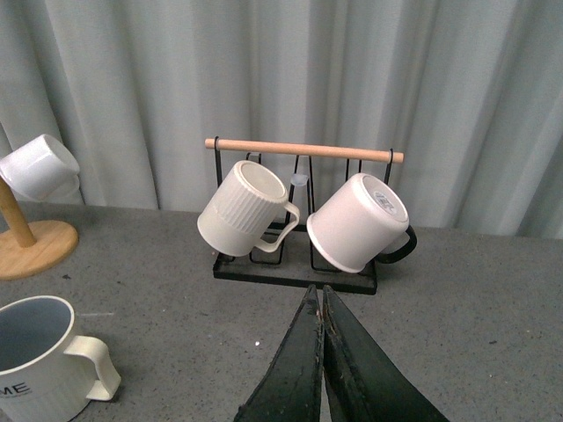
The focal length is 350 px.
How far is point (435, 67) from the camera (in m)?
0.515
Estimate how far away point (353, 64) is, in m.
0.523
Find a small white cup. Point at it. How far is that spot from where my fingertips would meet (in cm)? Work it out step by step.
Where the fingertips would meet: at (309, 294), depth: about 10.0 cm
Small white cup: at (41, 169), depth: about 45.1 cm
Ahead = object depth - fingertip depth = 45.1 - 10.0 = 35.1 cm
Right of the fingertips: about -32.0 cm
Down from the fingertips: about -8.2 cm
Straight-line distance = sqrt(ahead^2 + right^2 + down^2) = sqrt(35.1^2 + (-32.0)^2 + (-8.2)^2) = 48.2 cm
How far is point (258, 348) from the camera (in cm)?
39.7
